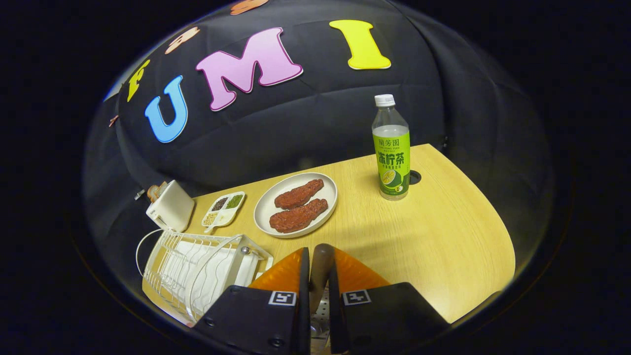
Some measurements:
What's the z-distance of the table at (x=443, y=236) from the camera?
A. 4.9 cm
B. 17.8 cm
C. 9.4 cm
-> B
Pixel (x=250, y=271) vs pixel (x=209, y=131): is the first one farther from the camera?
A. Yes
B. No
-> B
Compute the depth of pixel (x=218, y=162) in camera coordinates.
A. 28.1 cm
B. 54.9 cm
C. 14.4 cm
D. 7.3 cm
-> B
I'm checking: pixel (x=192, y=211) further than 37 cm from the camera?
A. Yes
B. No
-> A
